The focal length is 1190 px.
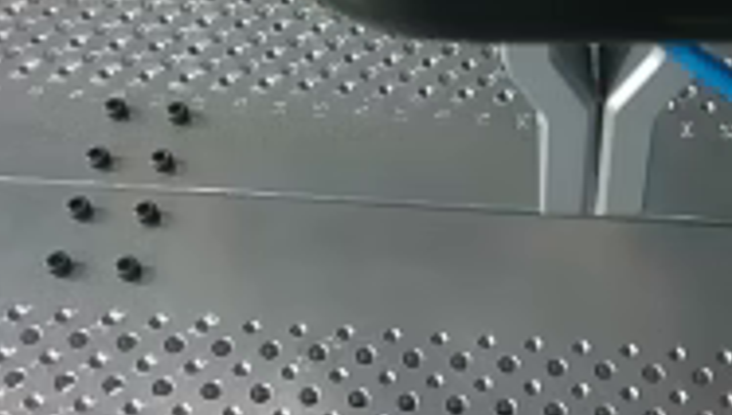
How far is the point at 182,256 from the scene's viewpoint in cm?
53.9

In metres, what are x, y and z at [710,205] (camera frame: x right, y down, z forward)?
(0.158, -0.001, 0.533)

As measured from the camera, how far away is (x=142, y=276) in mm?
534

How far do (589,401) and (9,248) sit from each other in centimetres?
26.3

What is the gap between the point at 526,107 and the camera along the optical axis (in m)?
0.576

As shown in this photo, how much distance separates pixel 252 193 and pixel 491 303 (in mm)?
125

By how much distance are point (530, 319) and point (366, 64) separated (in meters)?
0.169

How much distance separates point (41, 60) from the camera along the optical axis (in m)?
0.618

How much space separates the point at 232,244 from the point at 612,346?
174mm

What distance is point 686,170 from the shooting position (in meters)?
0.547

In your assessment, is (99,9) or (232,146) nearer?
(232,146)

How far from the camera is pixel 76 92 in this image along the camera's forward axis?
0.604m

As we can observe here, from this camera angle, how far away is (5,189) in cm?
56.9

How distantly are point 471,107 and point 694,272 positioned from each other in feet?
0.451

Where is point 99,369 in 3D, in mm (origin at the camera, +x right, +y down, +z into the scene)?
(-108, 66, 508)

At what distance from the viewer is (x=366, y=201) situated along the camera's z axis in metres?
0.549

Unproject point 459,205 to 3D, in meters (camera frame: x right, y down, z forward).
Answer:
(0.043, -0.001, 0.544)

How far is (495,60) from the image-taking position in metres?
0.597

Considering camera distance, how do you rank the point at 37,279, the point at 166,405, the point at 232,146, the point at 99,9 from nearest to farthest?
the point at 166,405, the point at 37,279, the point at 232,146, the point at 99,9

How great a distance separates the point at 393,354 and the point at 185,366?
0.279 feet

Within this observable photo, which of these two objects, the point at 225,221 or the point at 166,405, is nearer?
the point at 166,405

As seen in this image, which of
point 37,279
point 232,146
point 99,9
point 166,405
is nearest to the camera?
point 166,405
